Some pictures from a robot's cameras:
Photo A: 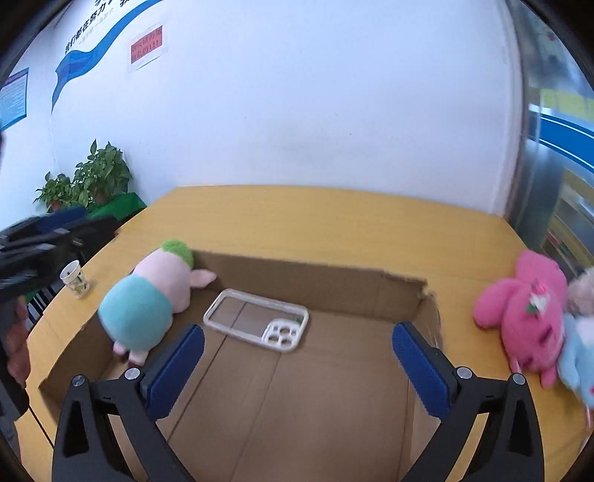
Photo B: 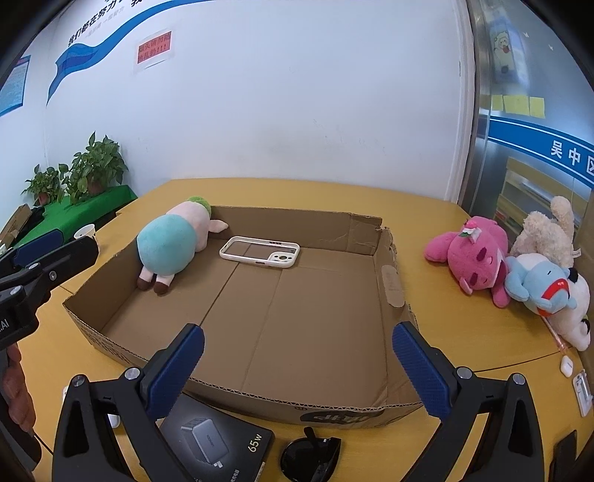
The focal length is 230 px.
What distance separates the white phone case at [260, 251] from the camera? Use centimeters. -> Roughly 43 centimeters from the viewpoint.
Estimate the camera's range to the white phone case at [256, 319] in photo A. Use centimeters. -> I'd say 31 centimeters.
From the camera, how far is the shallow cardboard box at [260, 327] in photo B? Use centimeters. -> Somewhere near 29 centimeters.
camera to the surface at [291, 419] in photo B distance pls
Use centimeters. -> Somewhere near 17 centimeters.
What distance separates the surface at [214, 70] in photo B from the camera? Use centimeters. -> I'd estimate 65 centimeters.
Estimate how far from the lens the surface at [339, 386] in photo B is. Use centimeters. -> 22 centimeters from the camera.
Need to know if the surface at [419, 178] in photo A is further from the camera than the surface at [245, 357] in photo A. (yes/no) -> Yes
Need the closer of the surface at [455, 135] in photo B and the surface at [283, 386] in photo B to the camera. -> That would be the surface at [283, 386] in photo B.
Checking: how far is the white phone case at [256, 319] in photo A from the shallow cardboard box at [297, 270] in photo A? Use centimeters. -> roughly 9 centimeters
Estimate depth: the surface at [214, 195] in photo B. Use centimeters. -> About 73 centimeters.
